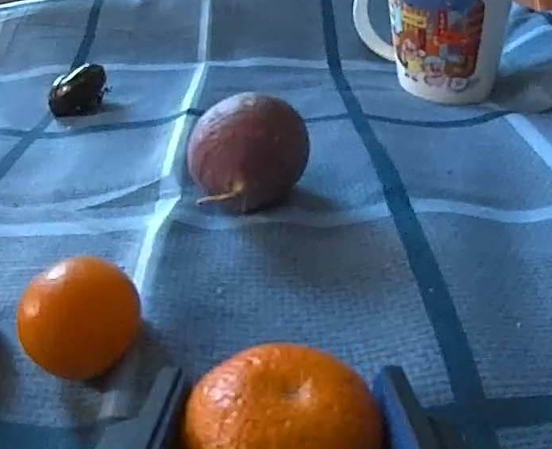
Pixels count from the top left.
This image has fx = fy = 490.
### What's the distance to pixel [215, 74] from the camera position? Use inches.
From the lens, pixel [215, 74] is about 13.7 inches away.

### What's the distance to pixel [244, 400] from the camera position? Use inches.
From the lens, pixel [244, 400] is about 3.7 inches away.

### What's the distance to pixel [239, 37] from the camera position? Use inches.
From the lens, pixel [239, 37] is about 15.1 inches away.

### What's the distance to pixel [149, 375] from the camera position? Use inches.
From the lens, pixel [149, 375] is about 5.3 inches away.

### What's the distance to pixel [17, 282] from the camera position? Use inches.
From the lens, pixel [17, 282] is about 6.8 inches away.

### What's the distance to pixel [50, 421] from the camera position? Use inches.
From the lens, pixel [50, 421] is about 4.9 inches away.

